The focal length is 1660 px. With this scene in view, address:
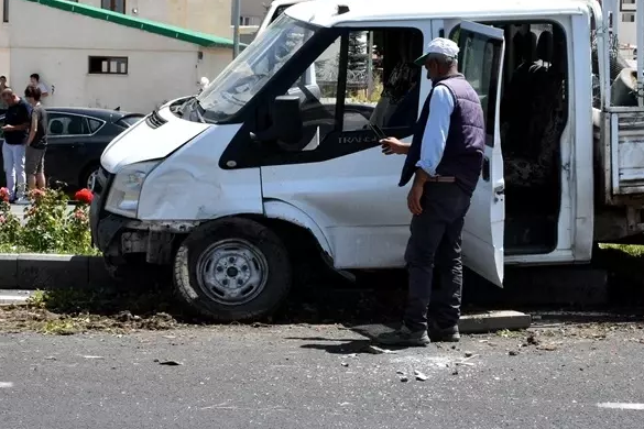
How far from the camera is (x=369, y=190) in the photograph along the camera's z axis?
35.5 ft

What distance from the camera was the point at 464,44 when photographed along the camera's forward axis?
35.5ft

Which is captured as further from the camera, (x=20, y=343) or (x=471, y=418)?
(x=20, y=343)

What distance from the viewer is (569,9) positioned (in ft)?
36.2

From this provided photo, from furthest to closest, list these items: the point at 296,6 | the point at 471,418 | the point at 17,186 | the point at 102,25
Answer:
the point at 102,25 > the point at 17,186 > the point at 296,6 > the point at 471,418

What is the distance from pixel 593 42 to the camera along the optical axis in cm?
1121

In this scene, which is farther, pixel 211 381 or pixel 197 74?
pixel 197 74

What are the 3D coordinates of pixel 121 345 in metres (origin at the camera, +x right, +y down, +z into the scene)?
(-1.19, 0.78, 9.96)

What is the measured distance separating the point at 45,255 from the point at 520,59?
386 cm

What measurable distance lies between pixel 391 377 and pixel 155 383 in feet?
4.11

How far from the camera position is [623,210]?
11428 millimetres

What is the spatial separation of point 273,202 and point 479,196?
1344 mm

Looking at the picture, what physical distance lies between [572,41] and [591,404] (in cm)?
353

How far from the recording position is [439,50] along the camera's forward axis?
9890mm

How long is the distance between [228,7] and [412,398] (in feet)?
184

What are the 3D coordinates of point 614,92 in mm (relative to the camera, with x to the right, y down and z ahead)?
(2036, -848, 11475)

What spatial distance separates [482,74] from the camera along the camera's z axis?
10699 mm

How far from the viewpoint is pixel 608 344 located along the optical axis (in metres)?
10.0

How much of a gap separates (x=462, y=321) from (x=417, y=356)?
0.93 meters

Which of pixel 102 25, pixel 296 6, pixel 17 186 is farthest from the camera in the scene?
pixel 102 25

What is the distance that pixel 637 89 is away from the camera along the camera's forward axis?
1155 centimetres

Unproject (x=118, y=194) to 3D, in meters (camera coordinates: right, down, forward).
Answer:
(-1.33, -0.13, 10.98)

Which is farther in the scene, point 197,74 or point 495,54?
point 197,74
